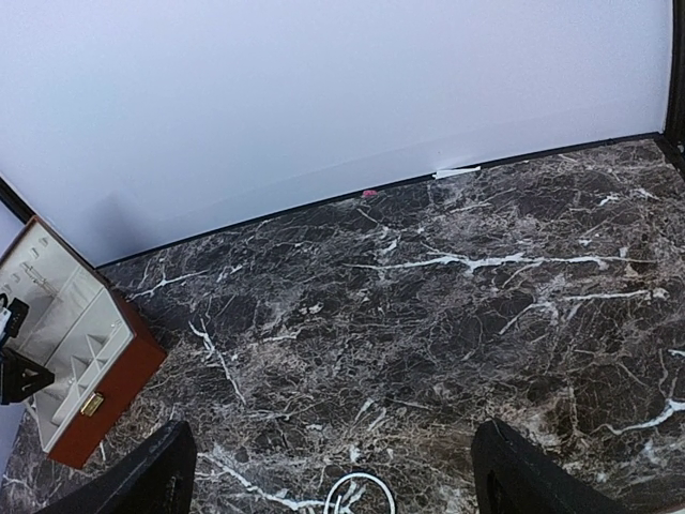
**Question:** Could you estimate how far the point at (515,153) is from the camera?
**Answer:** I'd say 43.3cm.

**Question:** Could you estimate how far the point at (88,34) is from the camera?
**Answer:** I'd say 35.4cm.

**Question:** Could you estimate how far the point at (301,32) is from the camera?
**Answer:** I'd say 35.5cm.

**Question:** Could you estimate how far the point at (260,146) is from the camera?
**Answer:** I'd say 48.1cm.

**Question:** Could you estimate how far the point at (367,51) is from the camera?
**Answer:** I'd say 36.5cm.

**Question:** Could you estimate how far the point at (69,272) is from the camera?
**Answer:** I'd say 49.1cm.

